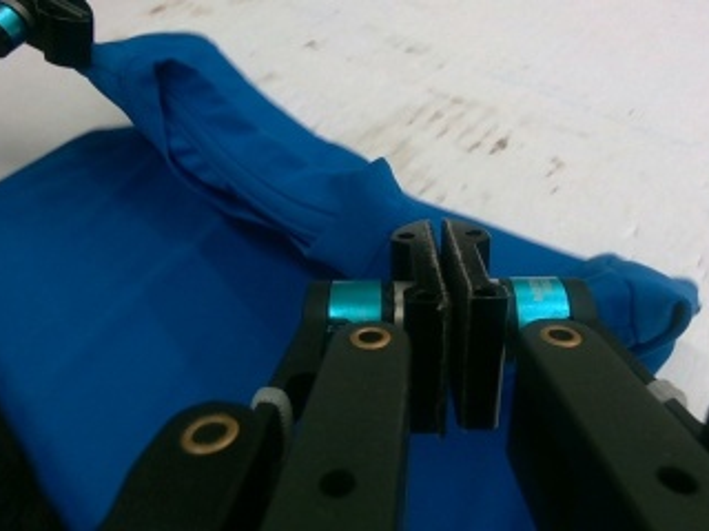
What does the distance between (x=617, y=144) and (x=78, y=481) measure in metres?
0.28

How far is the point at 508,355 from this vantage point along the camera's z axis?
0.09 metres

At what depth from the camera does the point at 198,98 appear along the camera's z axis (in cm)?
20.9

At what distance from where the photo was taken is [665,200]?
219 millimetres

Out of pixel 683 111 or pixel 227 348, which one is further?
pixel 683 111

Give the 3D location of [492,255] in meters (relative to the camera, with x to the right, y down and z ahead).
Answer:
(0.060, -0.004, 0.204)

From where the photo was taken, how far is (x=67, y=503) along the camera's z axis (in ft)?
0.53

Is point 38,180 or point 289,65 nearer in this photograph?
point 38,180

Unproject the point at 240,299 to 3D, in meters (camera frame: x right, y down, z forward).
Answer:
(-0.047, 0.014, 0.206)

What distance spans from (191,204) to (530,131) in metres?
0.19

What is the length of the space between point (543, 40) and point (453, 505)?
12.53 inches

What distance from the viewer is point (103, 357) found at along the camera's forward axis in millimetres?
194

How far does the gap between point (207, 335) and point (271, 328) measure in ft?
0.08

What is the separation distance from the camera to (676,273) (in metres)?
0.19

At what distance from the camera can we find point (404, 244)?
10.6 centimetres

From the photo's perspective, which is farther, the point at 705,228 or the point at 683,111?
the point at 683,111

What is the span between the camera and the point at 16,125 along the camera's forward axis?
0.32 metres

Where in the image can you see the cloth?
(83, 275)
